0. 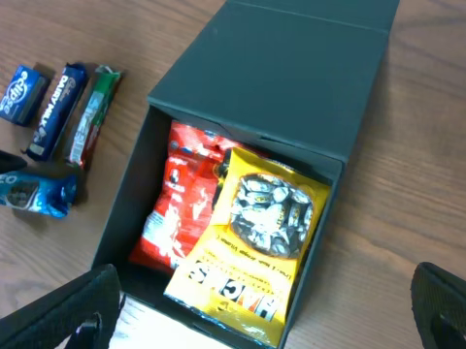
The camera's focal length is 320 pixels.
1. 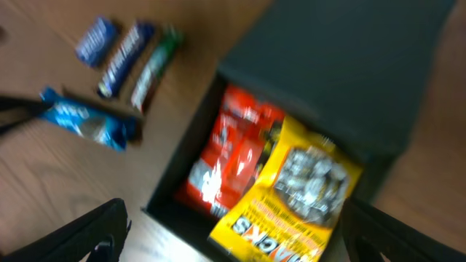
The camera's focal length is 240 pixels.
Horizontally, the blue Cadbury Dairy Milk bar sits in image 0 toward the left.
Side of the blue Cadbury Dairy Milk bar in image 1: left.
